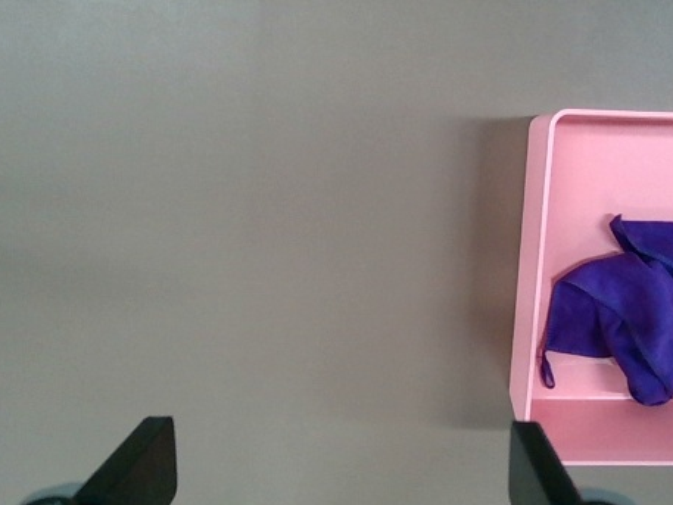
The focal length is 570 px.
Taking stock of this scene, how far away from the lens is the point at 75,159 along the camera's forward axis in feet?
1.898

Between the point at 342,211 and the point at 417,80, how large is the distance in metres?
0.147

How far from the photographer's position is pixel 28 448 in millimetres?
674

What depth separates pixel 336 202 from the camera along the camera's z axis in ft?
1.872

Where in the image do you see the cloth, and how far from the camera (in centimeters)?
[633,320], 54.4 centimeters

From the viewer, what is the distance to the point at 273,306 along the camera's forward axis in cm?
60.6

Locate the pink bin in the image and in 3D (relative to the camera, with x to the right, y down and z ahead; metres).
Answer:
(530,270), at (0.178, 0.016, 0.510)

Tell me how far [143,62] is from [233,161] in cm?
12.3

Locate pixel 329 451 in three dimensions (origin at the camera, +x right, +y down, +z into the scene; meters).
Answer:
(-0.007, 0.222, 0.650)

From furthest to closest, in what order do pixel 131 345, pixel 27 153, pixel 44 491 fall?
pixel 44 491 > pixel 131 345 > pixel 27 153

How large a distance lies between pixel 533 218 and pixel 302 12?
0.286m

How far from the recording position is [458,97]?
535 millimetres

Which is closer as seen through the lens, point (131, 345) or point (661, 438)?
point (661, 438)

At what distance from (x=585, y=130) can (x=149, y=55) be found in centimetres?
42.4

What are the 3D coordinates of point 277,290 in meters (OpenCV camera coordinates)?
(-0.060, 0.039, 0.601)

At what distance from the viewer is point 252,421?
64.5 centimetres

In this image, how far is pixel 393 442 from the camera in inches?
25.23

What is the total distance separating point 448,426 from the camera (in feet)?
2.071

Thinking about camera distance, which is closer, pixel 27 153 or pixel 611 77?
pixel 611 77
